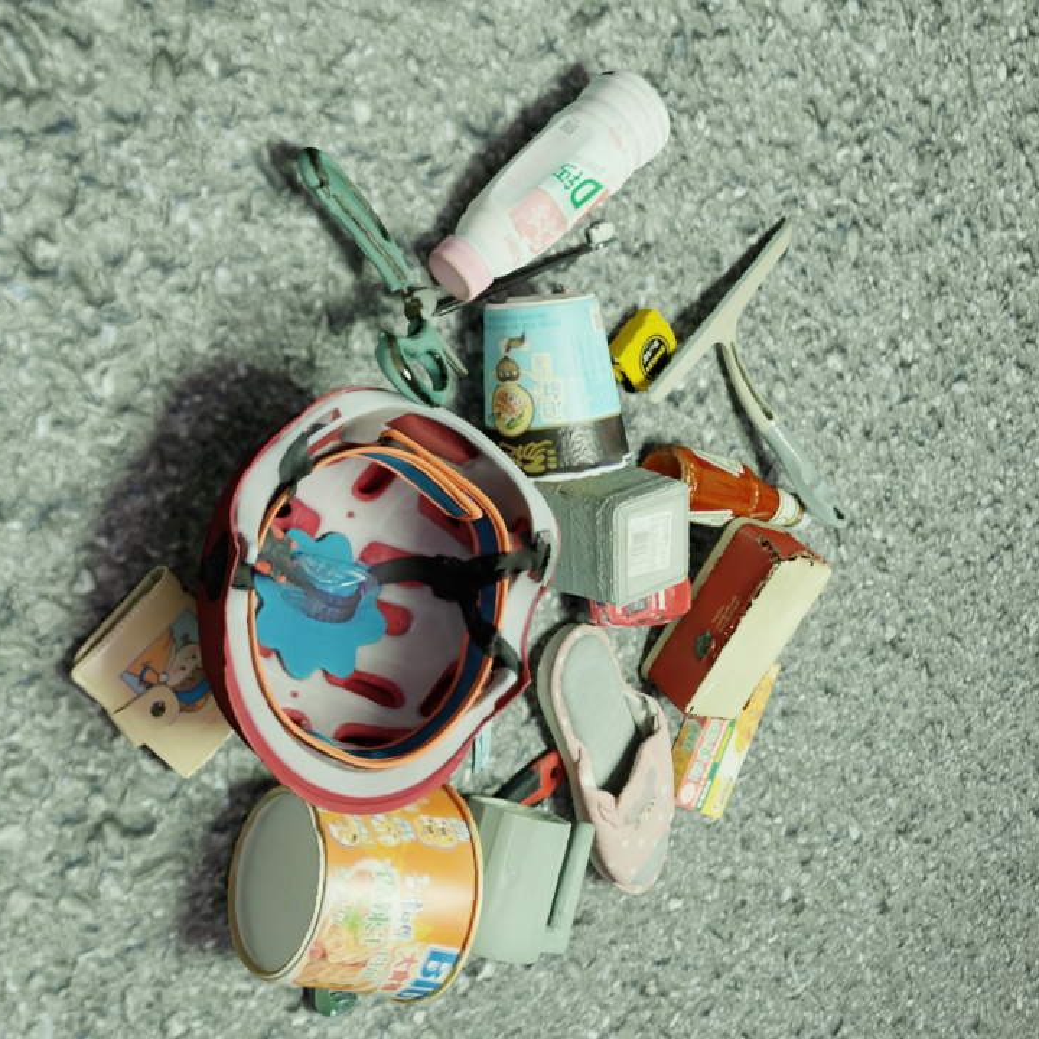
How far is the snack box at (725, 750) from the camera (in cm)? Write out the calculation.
Opposite edges: (776, 664), (714, 817)
True size across the line of sight: about 15.2 cm
Apparent size = sqrt((776 - 714)^2 + (817 - 664)^2) = 165 px
Focal length: about 1320 px
Distance from the camera = focal length * true size / apparent size = 1320 * 15.2 / 165 = 121.6 cm
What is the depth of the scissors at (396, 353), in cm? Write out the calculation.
Opposite edges: (330, 157), (437, 407)
True size across the line of sight: about 16.1 cm
Apparent size = sqrt((437 - 330)^2 + (407 - 157)^2) = 272 px
Distance from the camera = focal length * true size / apparent size = 1320 * 16.1 / 272 = 78.1 cm
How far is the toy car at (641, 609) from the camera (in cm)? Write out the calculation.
Opposite edges: (590, 620), (691, 597)
True size across the line of sight: about 8.3 cm
Apparent size = sqrt((691 - 590)^2 + (620 - 597)^2) = 104 px
Distance from the camera = focal length * true size / apparent size = 1320 * 8.3 / 104 = 105.3 cm
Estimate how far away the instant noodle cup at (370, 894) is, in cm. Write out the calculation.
Opposite edges: (227, 894), (481, 894)
True size across the line of sight: about 16.5 cm
Apparent size = 481 - 227 = 254 px
Distance from the camera = focal length * true size / apparent size = 1320 * 16.5 / 254 = 85.7 cm
